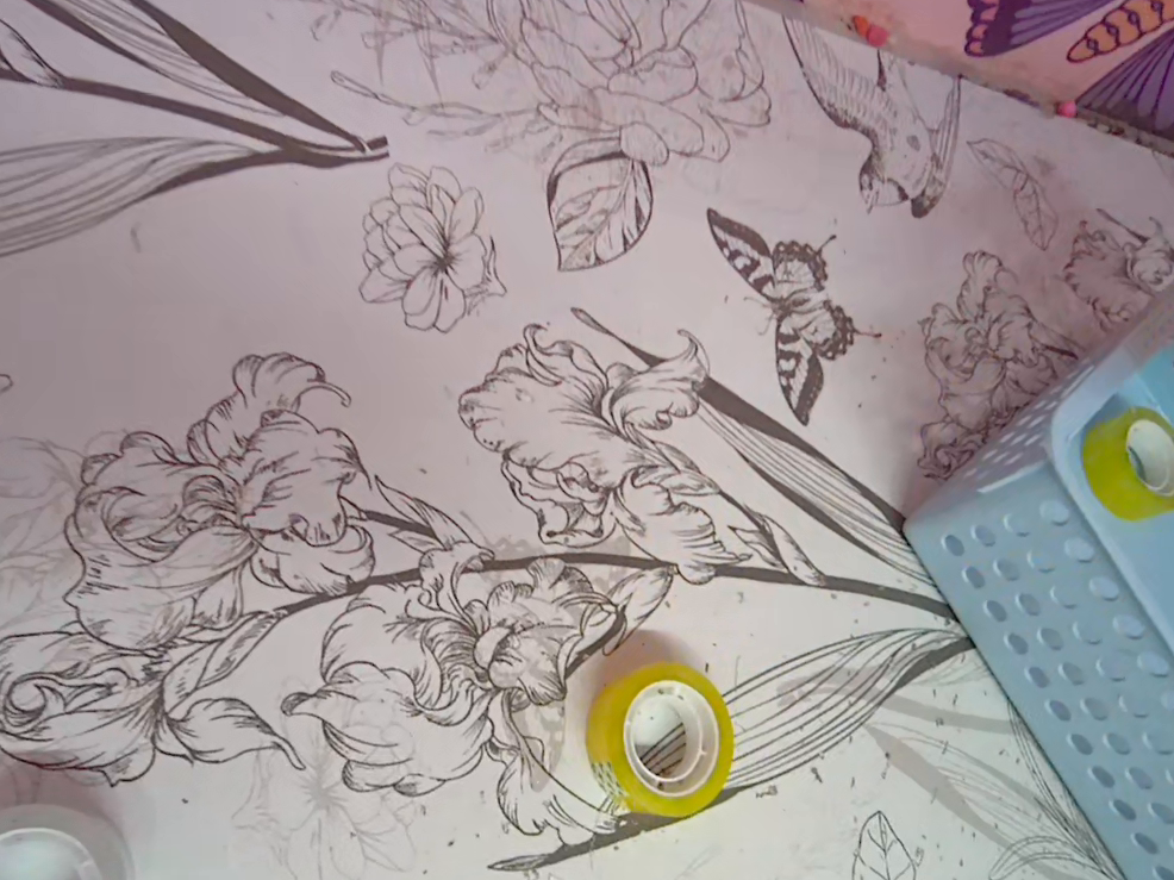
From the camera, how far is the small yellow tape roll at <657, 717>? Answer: The depth is 288 mm.
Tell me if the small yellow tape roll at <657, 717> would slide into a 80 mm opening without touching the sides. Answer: Yep.
